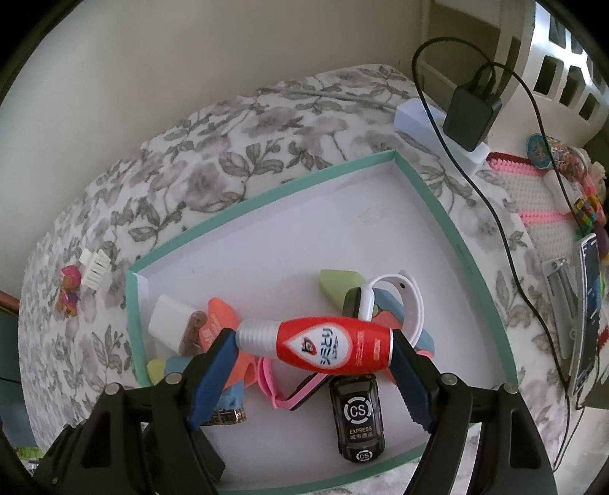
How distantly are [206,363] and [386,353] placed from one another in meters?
0.080

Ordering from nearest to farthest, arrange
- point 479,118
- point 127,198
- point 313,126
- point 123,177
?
point 479,118 < point 313,126 < point 127,198 < point 123,177

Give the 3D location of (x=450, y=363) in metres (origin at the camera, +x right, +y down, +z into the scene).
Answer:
(0.111, 0.074, 0.148)

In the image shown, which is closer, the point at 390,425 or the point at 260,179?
the point at 390,425

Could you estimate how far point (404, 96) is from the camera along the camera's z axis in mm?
257

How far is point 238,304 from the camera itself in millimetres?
189

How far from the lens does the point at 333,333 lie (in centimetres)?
10.3

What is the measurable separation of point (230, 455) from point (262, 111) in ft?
1.339

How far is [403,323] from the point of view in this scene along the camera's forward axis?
5.62 inches

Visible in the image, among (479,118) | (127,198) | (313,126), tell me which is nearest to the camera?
(479,118)

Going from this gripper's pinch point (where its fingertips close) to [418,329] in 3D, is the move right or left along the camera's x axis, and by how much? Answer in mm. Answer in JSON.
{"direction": "right", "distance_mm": 68}

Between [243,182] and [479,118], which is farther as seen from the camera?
[243,182]

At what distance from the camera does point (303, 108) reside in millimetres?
266

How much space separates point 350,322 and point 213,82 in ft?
1.507

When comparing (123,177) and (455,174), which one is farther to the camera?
(123,177)

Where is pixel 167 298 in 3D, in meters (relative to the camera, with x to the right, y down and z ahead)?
(-0.121, 0.026, 0.173)

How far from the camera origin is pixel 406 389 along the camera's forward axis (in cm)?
8.3

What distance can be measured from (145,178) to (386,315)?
0.370 m

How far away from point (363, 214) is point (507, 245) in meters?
0.144

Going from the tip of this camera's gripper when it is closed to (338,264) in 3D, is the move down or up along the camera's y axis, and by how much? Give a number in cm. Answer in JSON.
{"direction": "up", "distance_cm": 3.9}

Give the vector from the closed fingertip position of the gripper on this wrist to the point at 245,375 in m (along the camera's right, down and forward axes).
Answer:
(-0.045, 0.038, 0.017)

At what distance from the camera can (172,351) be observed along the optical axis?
18.4cm

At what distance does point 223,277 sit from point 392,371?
15.9cm

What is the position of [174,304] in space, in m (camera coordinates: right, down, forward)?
(-0.112, 0.030, 0.170)

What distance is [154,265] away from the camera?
20.4cm

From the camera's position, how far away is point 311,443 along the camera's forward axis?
144 mm

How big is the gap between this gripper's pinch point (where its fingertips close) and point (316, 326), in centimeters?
2.5
